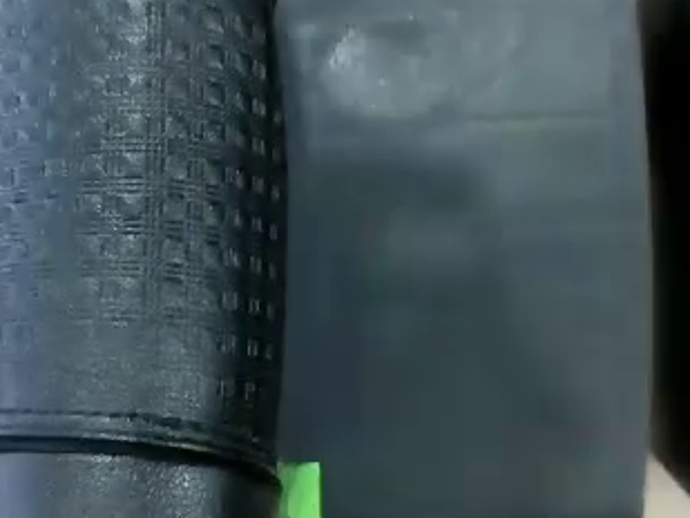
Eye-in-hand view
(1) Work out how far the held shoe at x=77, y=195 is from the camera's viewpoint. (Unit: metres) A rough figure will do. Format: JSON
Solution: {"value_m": 0.10}
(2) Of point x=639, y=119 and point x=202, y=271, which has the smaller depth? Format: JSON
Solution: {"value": "point x=202, y=271"}
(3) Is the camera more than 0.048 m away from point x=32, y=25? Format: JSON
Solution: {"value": true}
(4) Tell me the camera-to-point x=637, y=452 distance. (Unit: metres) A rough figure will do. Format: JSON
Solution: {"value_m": 0.26}
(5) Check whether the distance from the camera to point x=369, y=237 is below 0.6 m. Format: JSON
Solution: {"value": true}
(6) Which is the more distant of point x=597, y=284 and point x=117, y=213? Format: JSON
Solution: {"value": "point x=597, y=284"}
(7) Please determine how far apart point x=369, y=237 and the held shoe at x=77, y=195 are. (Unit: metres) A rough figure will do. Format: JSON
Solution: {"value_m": 0.16}
